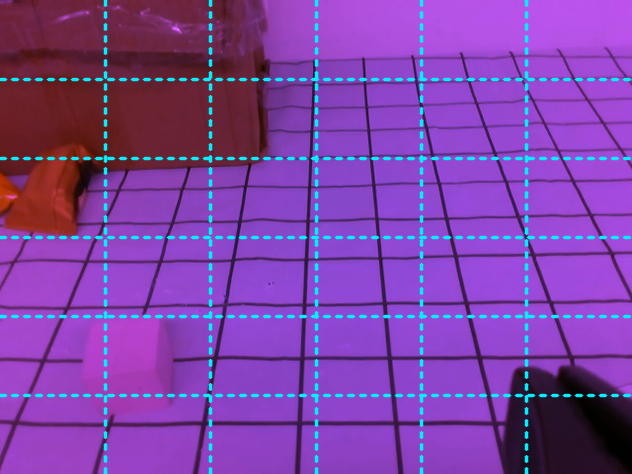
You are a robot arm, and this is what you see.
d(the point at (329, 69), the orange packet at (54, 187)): 32.2 centimetres.
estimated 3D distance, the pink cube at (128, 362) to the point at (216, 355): 6.2 centimetres.
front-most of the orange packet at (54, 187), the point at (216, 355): The point at (216, 355).
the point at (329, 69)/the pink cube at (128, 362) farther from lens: The point at (329, 69).
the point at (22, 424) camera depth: 32.8 centimetres.
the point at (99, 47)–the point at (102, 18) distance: 2.1 centimetres.
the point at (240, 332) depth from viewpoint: 37.4 centimetres.
